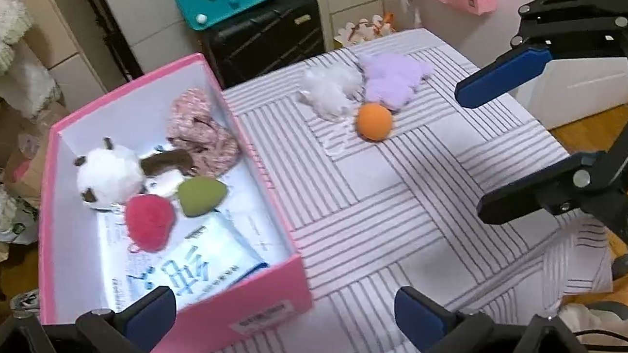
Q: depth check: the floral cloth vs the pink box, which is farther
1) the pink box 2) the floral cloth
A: 2
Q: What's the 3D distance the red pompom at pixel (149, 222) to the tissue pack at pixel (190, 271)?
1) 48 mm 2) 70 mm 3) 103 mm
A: 2
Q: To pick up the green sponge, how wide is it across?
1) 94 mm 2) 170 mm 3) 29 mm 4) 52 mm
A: 4
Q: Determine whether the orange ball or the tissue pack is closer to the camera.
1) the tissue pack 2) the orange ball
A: 1
